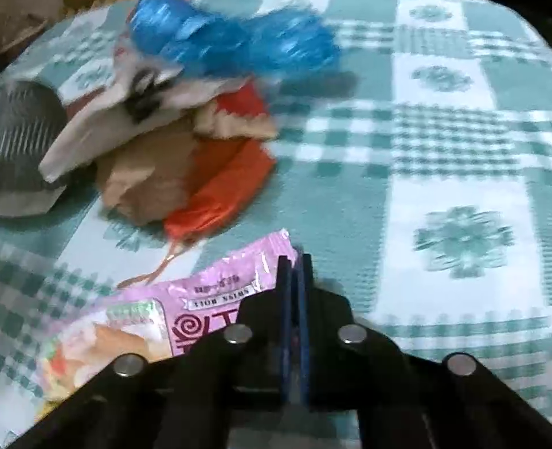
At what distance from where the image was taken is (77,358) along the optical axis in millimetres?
118

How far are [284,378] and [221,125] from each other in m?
0.150

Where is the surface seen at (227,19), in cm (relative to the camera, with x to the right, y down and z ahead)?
(-2.5, -10.1, 15.5)

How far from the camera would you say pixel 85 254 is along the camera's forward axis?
0.167 metres

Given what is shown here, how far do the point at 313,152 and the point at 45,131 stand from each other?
0.519ft

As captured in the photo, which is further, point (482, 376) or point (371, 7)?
point (371, 7)

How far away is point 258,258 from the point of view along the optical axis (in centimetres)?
14.1

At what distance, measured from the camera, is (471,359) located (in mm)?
68

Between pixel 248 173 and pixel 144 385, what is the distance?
4.93 inches

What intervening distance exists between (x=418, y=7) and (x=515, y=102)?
0.651 feet

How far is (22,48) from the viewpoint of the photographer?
463 millimetres

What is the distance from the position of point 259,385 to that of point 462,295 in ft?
0.331

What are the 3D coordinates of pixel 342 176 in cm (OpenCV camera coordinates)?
(3.5, -2.5, 18.2)

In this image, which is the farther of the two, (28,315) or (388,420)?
(28,315)

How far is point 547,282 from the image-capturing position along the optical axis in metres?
0.125

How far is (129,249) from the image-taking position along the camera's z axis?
0.547 ft

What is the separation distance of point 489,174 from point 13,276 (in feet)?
0.900

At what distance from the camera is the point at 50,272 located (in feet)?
0.527

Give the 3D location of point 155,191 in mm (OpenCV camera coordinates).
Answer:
(-53, -14, 149)

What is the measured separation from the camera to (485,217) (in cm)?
15.3

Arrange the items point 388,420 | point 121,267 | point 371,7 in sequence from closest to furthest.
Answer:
point 388,420 < point 121,267 < point 371,7

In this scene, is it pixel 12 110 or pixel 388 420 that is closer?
pixel 388 420

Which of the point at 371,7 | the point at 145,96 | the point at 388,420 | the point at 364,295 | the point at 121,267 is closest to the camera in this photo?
the point at 388,420
